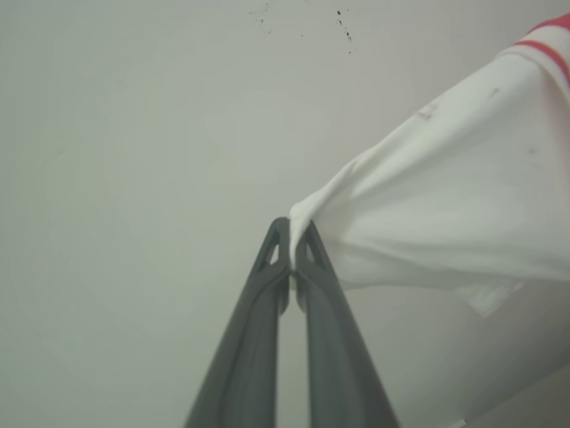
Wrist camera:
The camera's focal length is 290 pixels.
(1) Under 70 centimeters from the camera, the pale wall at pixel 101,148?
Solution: yes
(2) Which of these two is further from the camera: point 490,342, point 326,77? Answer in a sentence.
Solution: Seen from the camera, of point 490,342 and point 326,77 the further one is point 490,342.
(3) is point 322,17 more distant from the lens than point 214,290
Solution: no
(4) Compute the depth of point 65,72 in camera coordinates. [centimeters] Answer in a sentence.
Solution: In this image, the depth of point 65,72 is roughly 38.0 centimeters.
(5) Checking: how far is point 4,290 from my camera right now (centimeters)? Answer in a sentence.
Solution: Relative to the camera, point 4,290 sits at a depth of 42.0 centimeters.
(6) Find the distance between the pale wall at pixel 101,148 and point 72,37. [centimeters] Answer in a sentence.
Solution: From the pale wall at pixel 101,148 to point 72,37 it is 15.3 centimeters.
